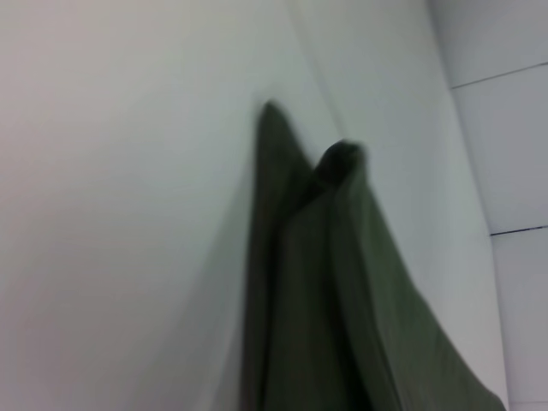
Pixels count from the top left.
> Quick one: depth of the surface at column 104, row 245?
5.7 inches from the camera.
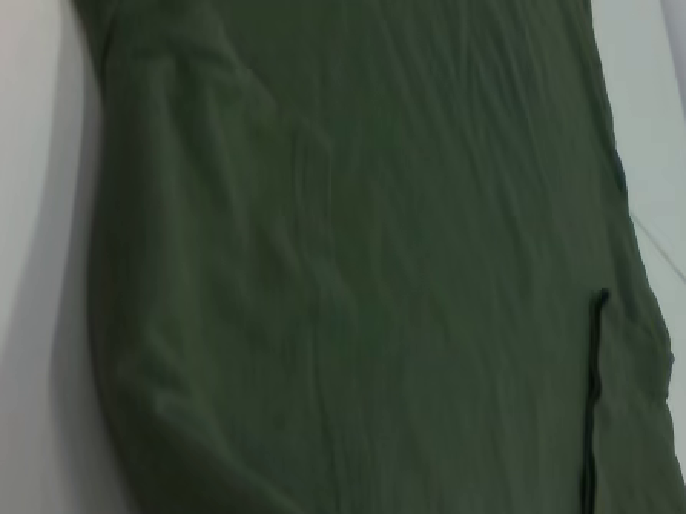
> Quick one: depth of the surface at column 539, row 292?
18.6 inches from the camera.
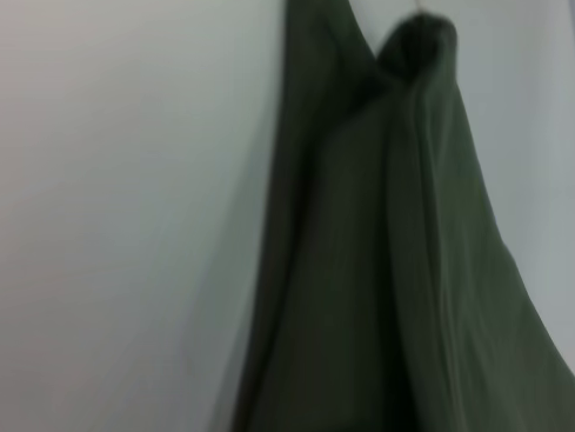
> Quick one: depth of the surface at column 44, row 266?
4.8 inches from the camera.
